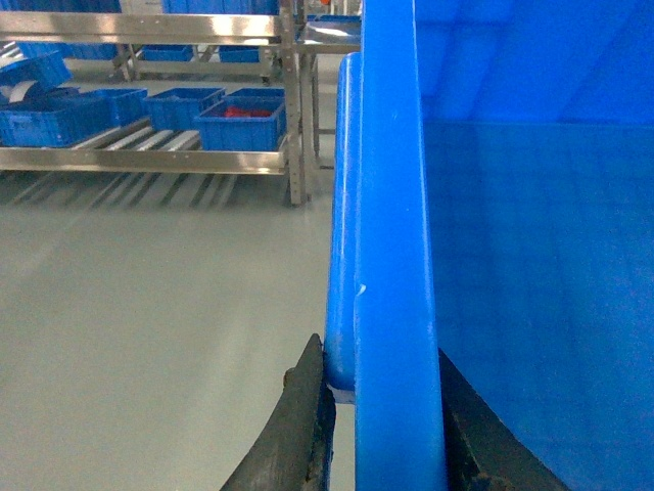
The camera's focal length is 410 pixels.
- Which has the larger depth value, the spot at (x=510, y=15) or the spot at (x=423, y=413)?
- The spot at (x=510, y=15)
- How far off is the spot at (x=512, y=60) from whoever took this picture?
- 23.7 cm
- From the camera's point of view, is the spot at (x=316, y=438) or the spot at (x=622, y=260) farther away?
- The spot at (x=622, y=260)
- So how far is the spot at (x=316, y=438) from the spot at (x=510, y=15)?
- 22.4 cm
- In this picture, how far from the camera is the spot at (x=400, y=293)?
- 7.7 cm
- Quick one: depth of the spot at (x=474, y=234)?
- 26.3 cm
